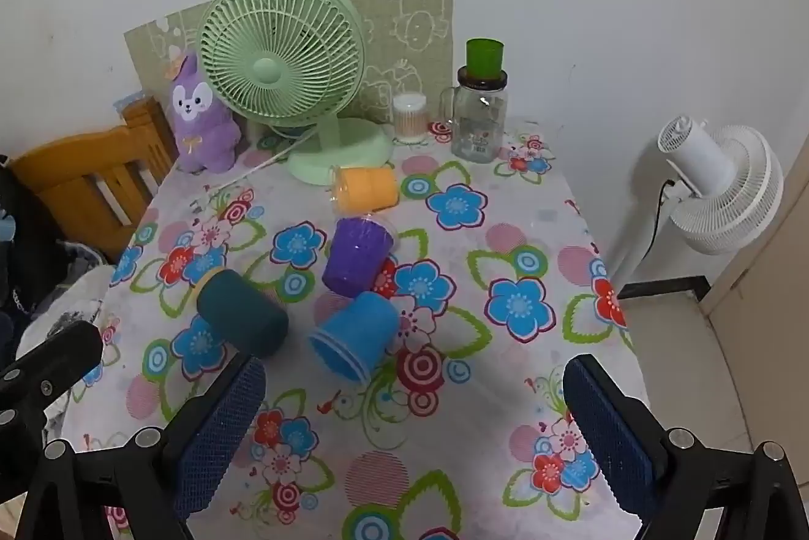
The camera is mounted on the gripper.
How far does the camera sit from the blue cup at (353, 340)?
The blue cup at (353, 340) is at a depth of 32.1 centimeters.
Teleop here, how wide is the blue cup at (353, 340) so I can set the jaws?
The real width of the blue cup at (353, 340) is roughly 5.9 centimeters.
Please tell me the depth of the purple plush rabbit as seen from the camera.
As far as I can tell, the purple plush rabbit is 55.0 centimeters from the camera.
Range to the orange cup at (360, 190)?
The z-distance from the camera to the orange cup at (360, 190) is 46.3 centimeters.
